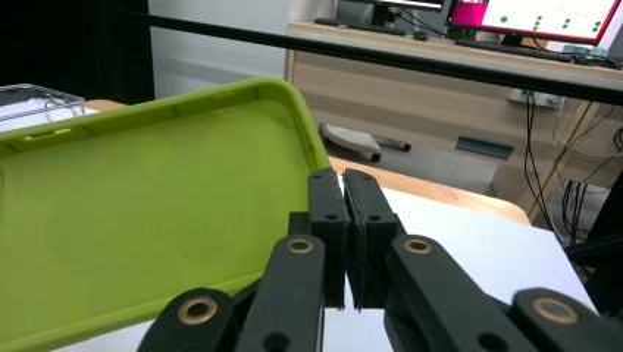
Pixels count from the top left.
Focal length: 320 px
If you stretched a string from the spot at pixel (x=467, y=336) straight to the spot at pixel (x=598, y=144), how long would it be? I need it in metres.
1.511
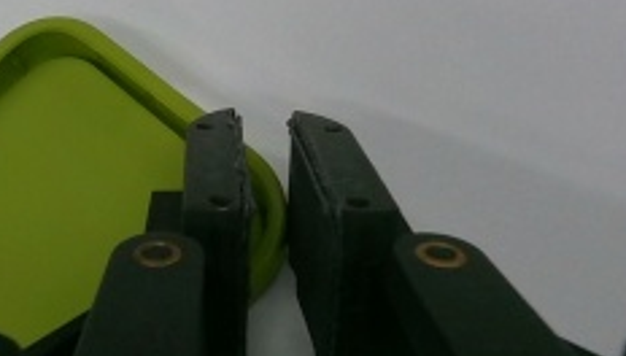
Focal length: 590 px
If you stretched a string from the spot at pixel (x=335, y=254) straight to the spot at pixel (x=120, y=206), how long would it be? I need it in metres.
0.057
